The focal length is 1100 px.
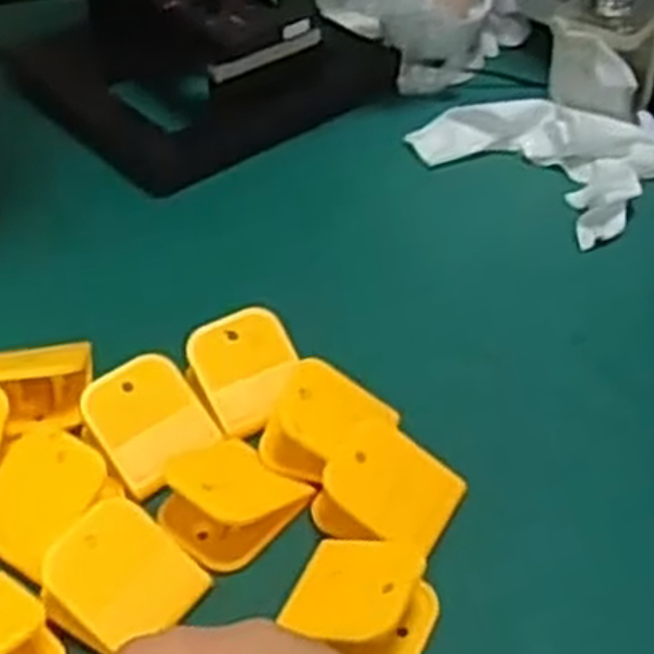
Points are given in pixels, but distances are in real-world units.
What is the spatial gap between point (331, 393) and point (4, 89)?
0.348m

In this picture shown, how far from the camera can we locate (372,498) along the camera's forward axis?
0.453 m

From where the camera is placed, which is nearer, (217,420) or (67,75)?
(217,420)

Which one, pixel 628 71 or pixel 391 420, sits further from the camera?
pixel 628 71

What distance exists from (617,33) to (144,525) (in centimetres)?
39.3

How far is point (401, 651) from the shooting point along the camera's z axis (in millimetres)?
425

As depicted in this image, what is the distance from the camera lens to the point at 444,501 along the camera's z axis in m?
0.464

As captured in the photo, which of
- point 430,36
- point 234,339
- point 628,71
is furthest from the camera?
point 430,36

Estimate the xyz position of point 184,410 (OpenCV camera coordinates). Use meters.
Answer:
(-0.063, 0.037, 0.496)

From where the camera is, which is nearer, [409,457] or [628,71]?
[409,457]

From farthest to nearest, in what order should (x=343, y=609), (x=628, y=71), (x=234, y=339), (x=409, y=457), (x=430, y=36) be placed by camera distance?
(x=430, y=36)
(x=628, y=71)
(x=234, y=339)
(x=409, y=457)
(x=343, y=609)

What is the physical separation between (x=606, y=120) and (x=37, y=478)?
38.1 cm

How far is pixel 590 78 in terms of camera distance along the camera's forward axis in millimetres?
642

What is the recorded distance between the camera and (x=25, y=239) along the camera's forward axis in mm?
626

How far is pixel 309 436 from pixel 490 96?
31.3 centimetres

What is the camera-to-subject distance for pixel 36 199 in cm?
63.9

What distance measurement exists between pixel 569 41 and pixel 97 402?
0.348 meters

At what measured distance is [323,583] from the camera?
437 millimetres

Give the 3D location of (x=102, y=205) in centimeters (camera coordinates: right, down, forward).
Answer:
(-13.0, -7.1, 64.3)

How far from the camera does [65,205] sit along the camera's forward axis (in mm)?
639

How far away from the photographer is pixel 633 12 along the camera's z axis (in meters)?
0.635

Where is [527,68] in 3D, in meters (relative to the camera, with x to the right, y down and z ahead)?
(0.135, -0.174, 0.725)

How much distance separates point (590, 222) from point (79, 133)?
31.2 centimetres
